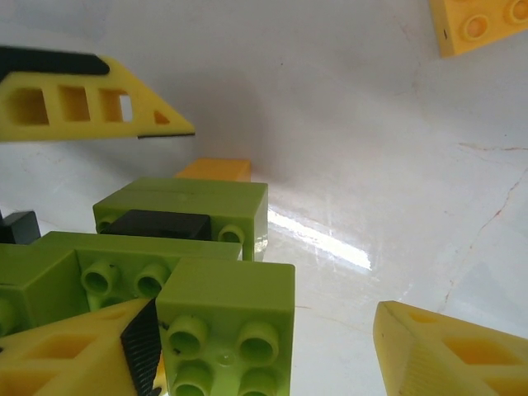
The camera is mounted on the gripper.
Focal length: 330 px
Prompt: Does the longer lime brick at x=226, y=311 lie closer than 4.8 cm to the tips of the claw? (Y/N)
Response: Y.

